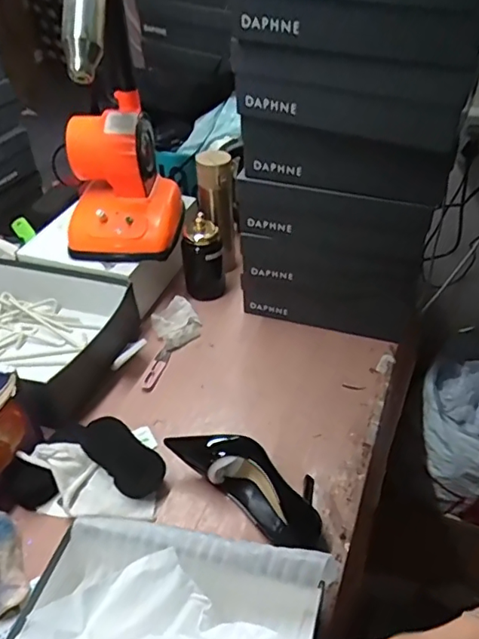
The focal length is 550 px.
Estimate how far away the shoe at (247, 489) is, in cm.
75.4
